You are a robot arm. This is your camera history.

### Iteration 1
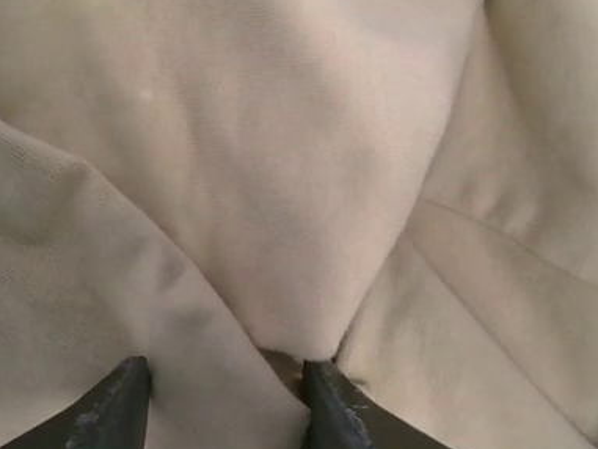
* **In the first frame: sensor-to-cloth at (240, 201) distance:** 0.141 meters
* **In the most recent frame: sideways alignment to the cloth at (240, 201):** 0.005 meters to the right

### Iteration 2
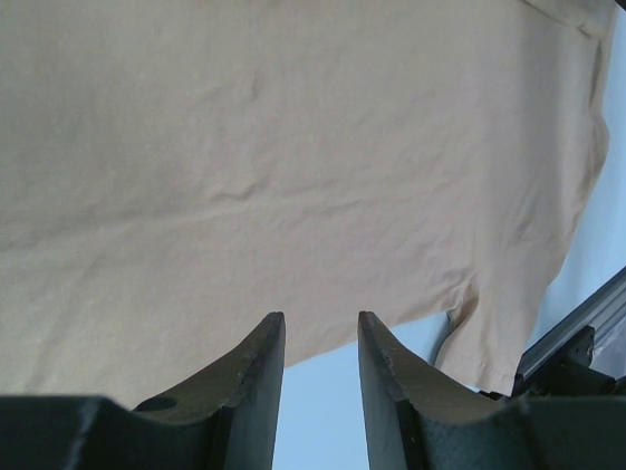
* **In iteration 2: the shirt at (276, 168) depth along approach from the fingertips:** 0.138 meters

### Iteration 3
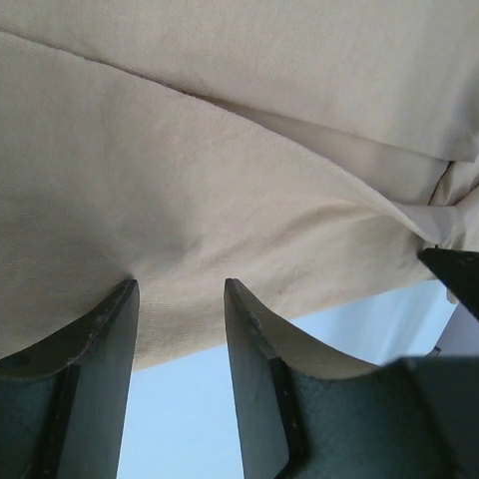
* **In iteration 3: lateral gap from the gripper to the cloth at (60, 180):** 0.034 meters to the left
